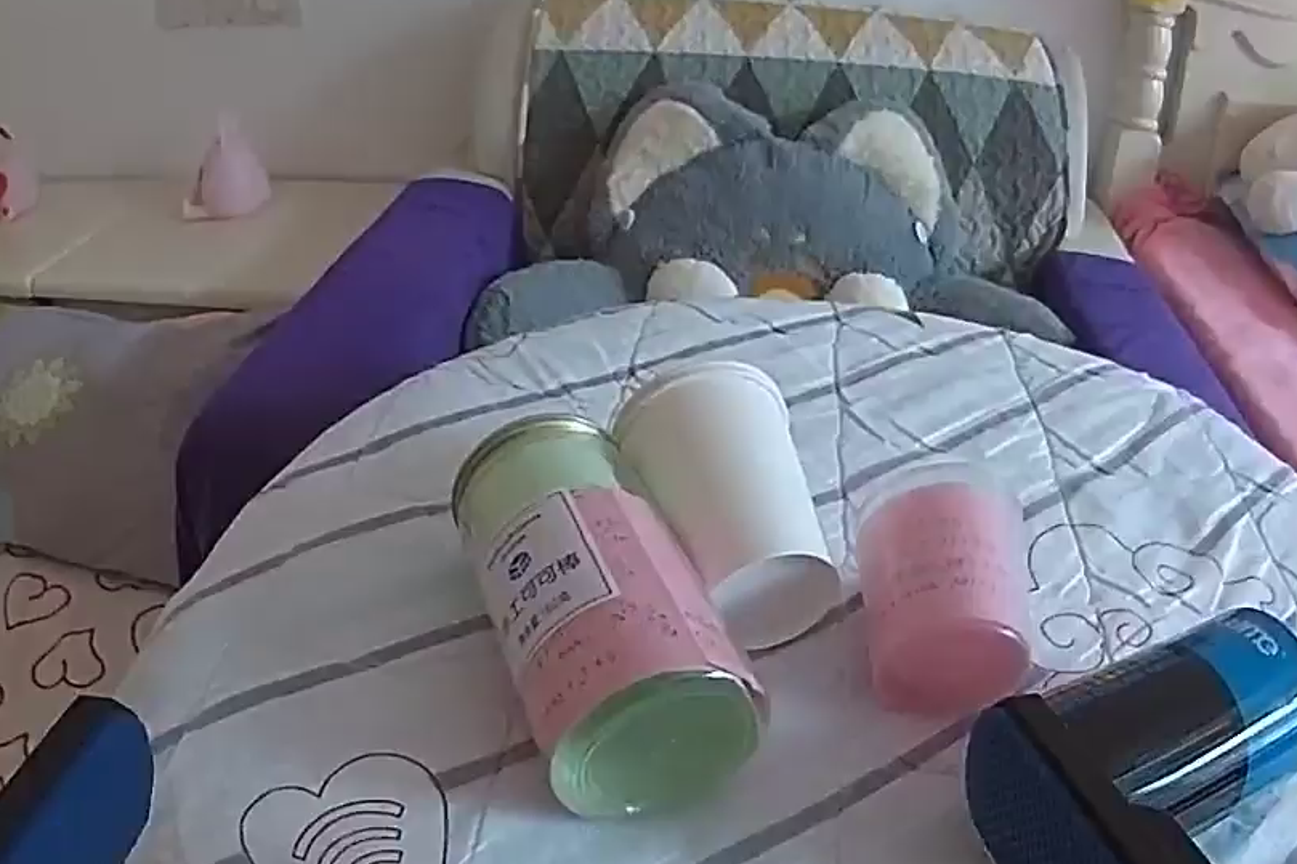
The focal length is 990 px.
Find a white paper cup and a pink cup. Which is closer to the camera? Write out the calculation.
White paper cup: pixel (728, 496), depth ~ 33.5 cm
Pink cup: pixel (943, 590), depth ~ 29.7 cm
Comparison: 29.7 < 33.5
Closer: pink cup
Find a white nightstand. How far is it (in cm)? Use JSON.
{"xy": [93, 255], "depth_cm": 127.2}
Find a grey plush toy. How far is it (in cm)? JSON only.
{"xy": [768, 215], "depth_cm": 99.1}
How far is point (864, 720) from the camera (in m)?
0.315
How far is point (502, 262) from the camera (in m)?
1.087
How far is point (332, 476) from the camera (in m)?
0.432
